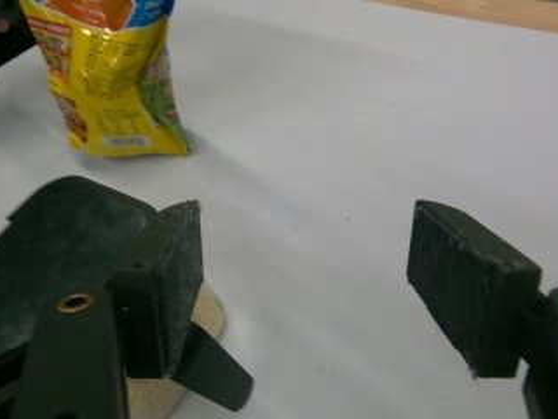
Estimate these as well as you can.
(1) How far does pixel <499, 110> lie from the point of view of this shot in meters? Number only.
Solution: 0.253
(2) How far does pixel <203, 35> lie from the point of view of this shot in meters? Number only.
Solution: 0.405
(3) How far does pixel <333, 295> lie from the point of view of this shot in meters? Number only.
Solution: 0.198
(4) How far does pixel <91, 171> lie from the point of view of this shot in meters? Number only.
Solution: 0.302
